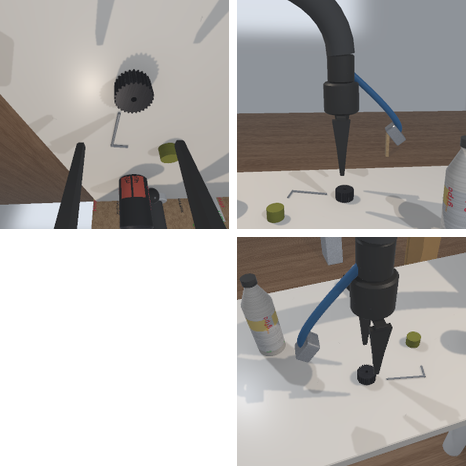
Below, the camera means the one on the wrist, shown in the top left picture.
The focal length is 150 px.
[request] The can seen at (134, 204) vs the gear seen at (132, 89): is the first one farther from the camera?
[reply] yes
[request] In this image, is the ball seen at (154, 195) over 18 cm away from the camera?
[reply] yes
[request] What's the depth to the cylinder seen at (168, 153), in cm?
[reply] 23.2
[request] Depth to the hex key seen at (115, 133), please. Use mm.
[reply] 220
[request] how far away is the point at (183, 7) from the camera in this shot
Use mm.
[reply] 114
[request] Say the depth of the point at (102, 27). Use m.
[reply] 0.124
